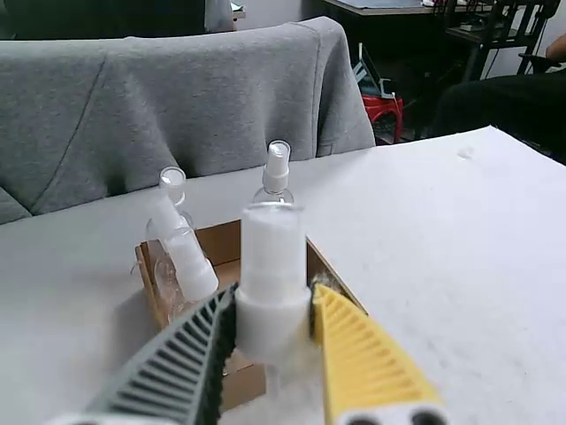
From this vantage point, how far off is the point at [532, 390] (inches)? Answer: 12.8
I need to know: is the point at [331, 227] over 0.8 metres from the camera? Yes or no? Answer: No
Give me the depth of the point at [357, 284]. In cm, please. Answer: 40.7
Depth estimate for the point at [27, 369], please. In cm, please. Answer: 32.0
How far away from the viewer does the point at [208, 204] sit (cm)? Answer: 50.3
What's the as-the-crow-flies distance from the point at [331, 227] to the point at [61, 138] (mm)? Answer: 310
